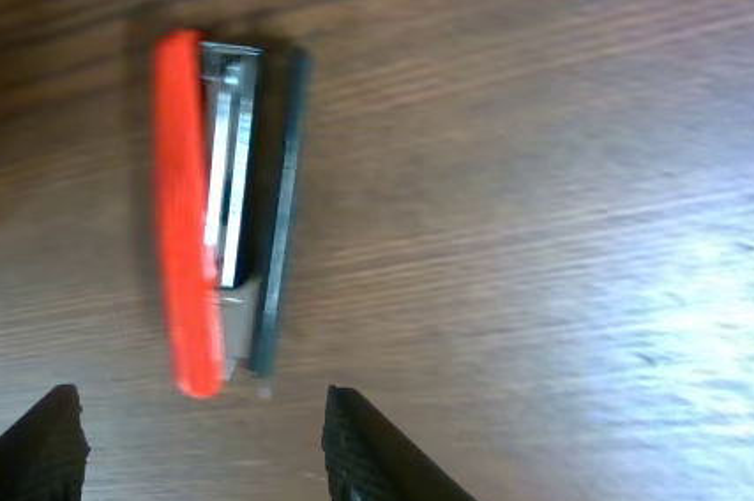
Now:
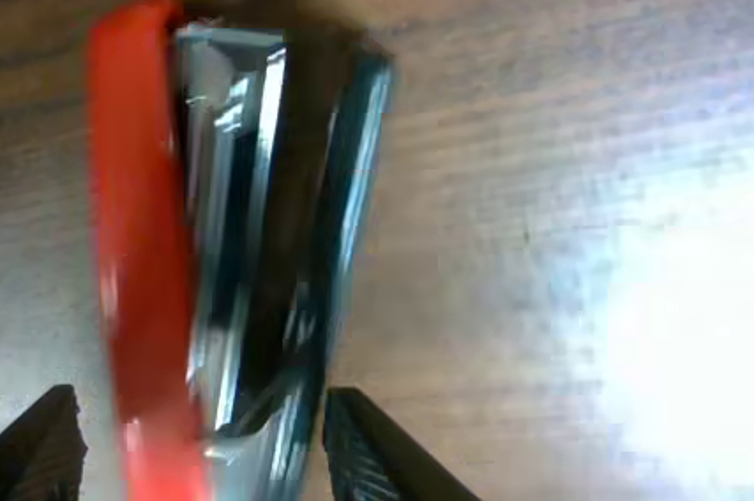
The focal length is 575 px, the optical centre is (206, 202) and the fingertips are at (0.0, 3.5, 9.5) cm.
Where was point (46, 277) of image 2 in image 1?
[110, 206]
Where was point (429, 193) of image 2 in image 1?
[334, 130]
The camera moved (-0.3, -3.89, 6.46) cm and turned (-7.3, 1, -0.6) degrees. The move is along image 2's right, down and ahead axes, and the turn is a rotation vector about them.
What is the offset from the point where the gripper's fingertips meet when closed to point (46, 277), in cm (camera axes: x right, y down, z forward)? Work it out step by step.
Same point in image 1: (110, 206)
Lens distortion: small
Without the rotation = (110, 206) rotated by (7.3, -1, 0.6) degrees = (99, 131)
Disparity in y = 131 - 277 = -146 px
Pixels from centre = 131 - 202 = -71 px
Depth = (focal length · move down - pixels from centre · move ahead) / disparity = (575 · (-3.89) - (-71) · 6.46) / (-146) = (-2236.75 - (-458.66)) / (-146) = -1778.09 / (-146) = 12.2 cm
Right of the camera = (x - centre x) · depth / focal length = (46 - 206) · 12.2 / 575 = -3.4 cm
Down from the camera = (y - centre y) · depth / focal length = (277 - 202) · 12.2 / 575 = 1.6 cm
From the fingertips = (right, down, depth) - fingertips = (-3.4, 1.6, 12.2) - (0.0, 3.5, 9.5) = (-3.4, -1.9, 2.7) cm
Between the fingers? no
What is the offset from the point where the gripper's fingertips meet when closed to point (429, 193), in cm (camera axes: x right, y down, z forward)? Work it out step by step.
Same point in image 1: (334, 130)
Lens distortion: small
Without the rotation = (334, 130) rotated by (7.3, -1, 0.6) degrees = (328, 56)
Disparity in y = 56 - 193 = -137 px
Pixels from centre = 56 - 202 = -146 px
Depth = (focal length · move down - pixels from centre · move ahead) / disparity = (575 · (-3.89) - (-146) · 6.46) / (-137) = (-2236.75 - (-943.16)) / (-137) = -1293.59 / (-137) = 9.4 cm
Right of the camera = (x - centre x) · depth / focal length = (429 - 206) · 9.4 / 575 = 3.6 cm
Down from the camera = (y - centre y) · depth / focal length = (193 - 202) · 9.4 / 575 = -0.1 cm
From the fingertips = (right, down, depth) - fingertips = (3.6, -0.1, 9.4) - (0.0, 3.5, 9.5) = (3.6, -3.6, -0.1) cm
Between the fingers? no
